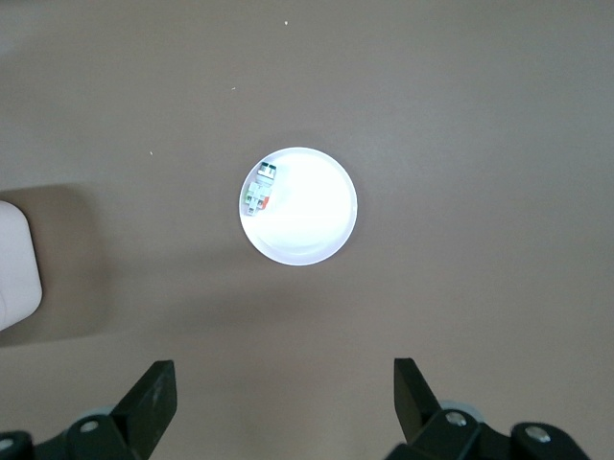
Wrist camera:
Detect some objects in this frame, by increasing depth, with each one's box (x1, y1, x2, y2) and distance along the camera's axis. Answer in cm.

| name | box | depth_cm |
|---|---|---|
| white plastic object | [0, 201, 42, 331] | 55.5 |
| white round plate | [239, 148, 358, 265] | 59.4 |

